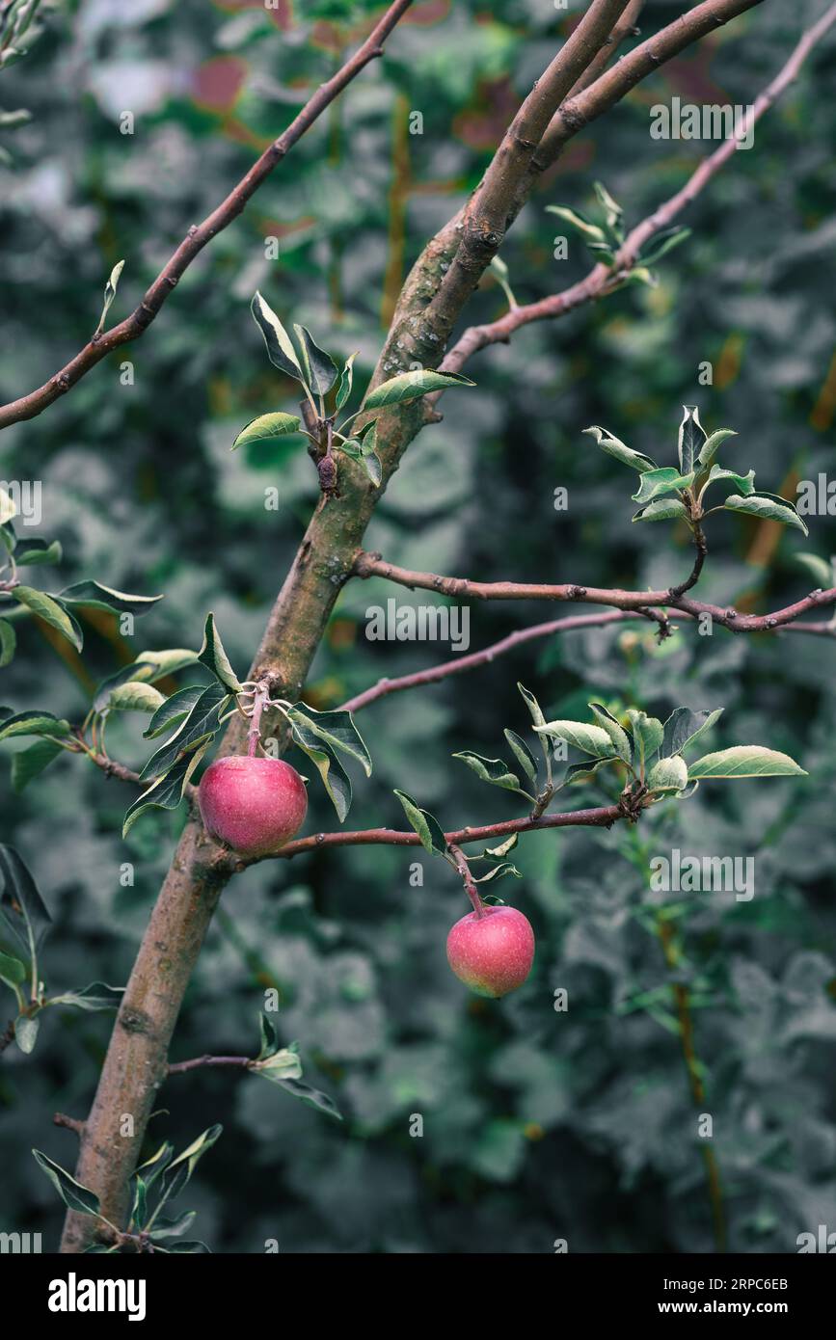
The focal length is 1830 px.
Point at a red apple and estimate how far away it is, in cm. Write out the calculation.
Pixel: (252, 803)
Edge pixels: (197, 793), (305, 813)
Span in pixels = √((305 − 197)² + (813 − 793)²) = 110 px
Real span ≈ 6.3 cm
Depth = focal length × real span / span in pixels = 1830 × 6.3 / 110 = 104.8 cm
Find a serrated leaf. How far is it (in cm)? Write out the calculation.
Pixel: (745, 763)
Edge pixels: (688, 765), (802, 768)
Span in pixels = √((802 − 688)² + (768 − 765)²) = 114 px
Real span ≈ 6.7 cm
Depth = focal length × real span / span in pixels = 1830 × 6.7 / 114 = 107.6 cm
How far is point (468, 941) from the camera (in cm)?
109.1
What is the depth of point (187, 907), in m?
1.15
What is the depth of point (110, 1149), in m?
1.16
